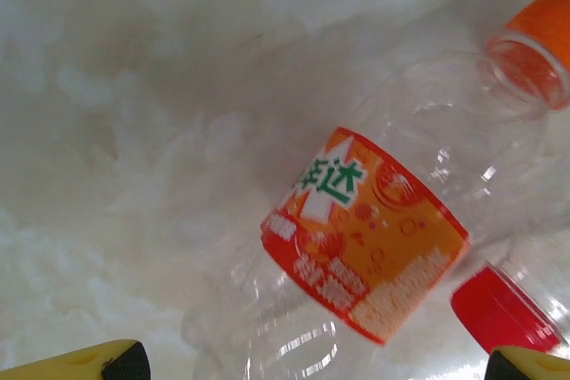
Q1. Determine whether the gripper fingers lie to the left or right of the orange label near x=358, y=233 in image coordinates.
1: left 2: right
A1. 1: left

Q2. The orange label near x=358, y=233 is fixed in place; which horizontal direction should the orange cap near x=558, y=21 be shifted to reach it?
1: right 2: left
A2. 2: left

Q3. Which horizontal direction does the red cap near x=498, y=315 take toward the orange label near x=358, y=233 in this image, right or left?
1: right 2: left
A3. 2: left

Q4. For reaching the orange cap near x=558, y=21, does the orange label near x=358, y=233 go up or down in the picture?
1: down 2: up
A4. 2: up

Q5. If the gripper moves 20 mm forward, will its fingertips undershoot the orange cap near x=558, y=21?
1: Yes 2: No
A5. 1: Yes

